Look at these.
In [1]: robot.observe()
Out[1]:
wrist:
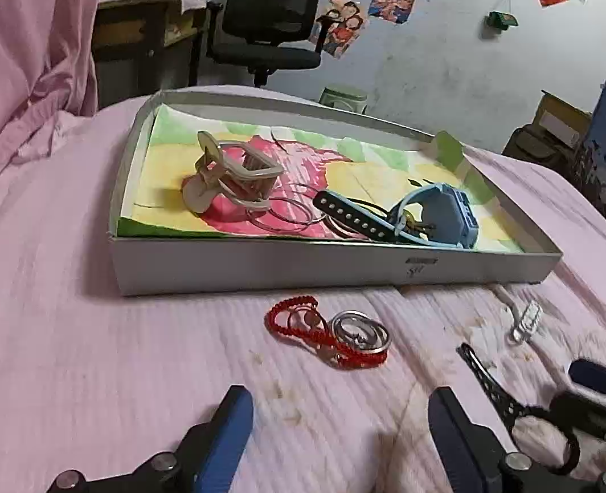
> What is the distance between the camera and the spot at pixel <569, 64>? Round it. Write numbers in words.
one hundred ninety-two centimetres
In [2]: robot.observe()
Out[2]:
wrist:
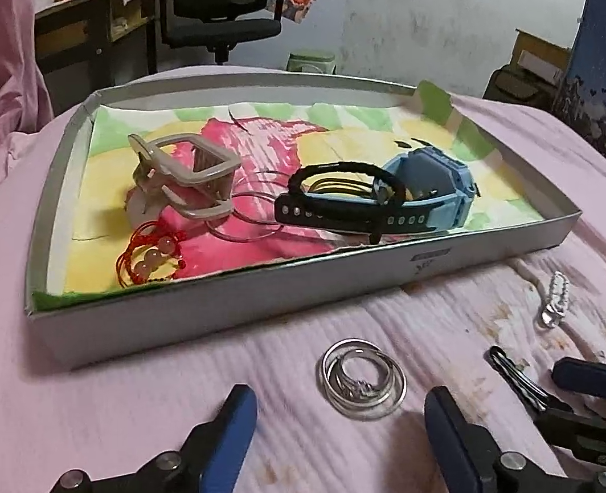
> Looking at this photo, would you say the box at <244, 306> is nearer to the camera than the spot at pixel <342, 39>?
yes
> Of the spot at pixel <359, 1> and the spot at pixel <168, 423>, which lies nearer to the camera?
the spot at pixel <168, 423>
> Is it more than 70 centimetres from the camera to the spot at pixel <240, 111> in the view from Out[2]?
no
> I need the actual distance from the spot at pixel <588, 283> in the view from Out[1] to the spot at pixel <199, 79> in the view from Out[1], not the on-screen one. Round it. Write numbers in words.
two hundred eight centimetres
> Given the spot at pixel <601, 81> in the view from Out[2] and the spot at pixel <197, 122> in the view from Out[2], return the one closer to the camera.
the spot at pixel <197, 122> in the view from Out[2]
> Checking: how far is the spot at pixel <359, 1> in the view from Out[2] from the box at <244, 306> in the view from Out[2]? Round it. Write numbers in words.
two hundred twenty-two centimetres
